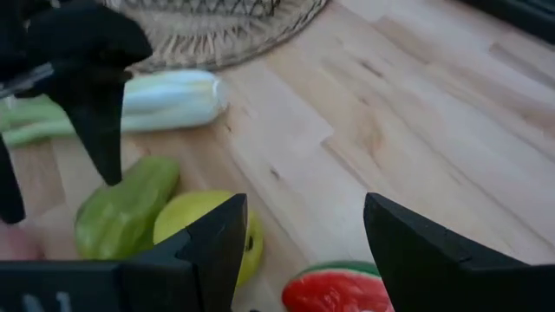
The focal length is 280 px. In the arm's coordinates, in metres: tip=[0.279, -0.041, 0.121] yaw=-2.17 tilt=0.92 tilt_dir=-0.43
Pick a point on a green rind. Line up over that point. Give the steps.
Green rind: pixel (357, 267)
Spot straight below the gripper: (329, 259)
Error right in the picture ≈ 0.018 m
Error up in the picture ≈ -0.007 m
Picture right, in the arm's axes = (cos(yaw), sin(yaw)) = (cos(-2.17), sin(-2.17)) = (-0.564, -0.826)
Picture up, in the arm's axes = (-sin(yaw), cos(yaw)) = (0.826, -0.564)
Move = error right × picture right + error up × picture up = 0.018 × (-0.564, -0.826) + (-0.007) × (0.826, -0.564) = (-0.016, -0.011) m
Target = tip + move = (0.279, -0.041) + (-0.016, -0.011) = (0.263, -0.052) m
Distance to move = √((-0.016)² + (-0.011)²) = 0.019 m
Already lined up (within 0.02 m)? 0.019 < 0.02, so yes
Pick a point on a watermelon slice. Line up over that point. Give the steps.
Watermelon slice: pixel (338, 286)
Spot straight below the gripper: (329, 259)
Error right in the picture ≈ 0.004 m
Error up in the picture ≈ -0.018 m
Picture right, in the arm's axes = (cos(yaw), sin(yaw)) = (cos(-2.17), sin(-2.17)) = (-0.564, -0.826)
Picture up, in the arm's axes = (-sin(yaw), cos(yaw)) = (0.826, -0.564)
Move = error right × picture right + error up × picture up = 0.004 × (-0.564, -0.826) + (-0.018) × (0.826, -0.564) = (-0.017, 0.007) m
Target = tip + move = (0.279, -0.041) + (-0.017, 0.007) = (0.262, -0.034) m
Distance to move = √((-0.017)² + 0.007²) = 0.018 m
Already lined up (within 0.02 m)? 0.018 < 0.02, so yes
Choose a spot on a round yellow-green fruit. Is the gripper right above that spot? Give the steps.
Round yellow-green fruit: pixel (193, 204)
Spot straight below the gripper: (329, 259)
Error right in the picture ≈ -0.087 m
Error up in the picture ≈ 0.032 m
Picture right, in the arm's axes = (cos(yaw), sin(yaw)) = (cos(-2.17), sin(-2.17)) = (-0.564, -0.826)
Picture up, in the arm's axes = (-sin(yaw), cos(yaw)) = (0.826, -0.564)
Move = error right × picture right + error up × picture up = -0.087 × (-0.564, -0.826) + 0.032 × (0.826, -0.564) = (0.075, 0.054) m
Target = tip + move = (0.279, -0.041) + (0.075, 0.054) = (0.354, 0.013) m
Distance to move = √(0.075² + 0.054²) = 0.092 m
Lined up (within 0.02 m)? 0.092 ≥ 0.02, so no
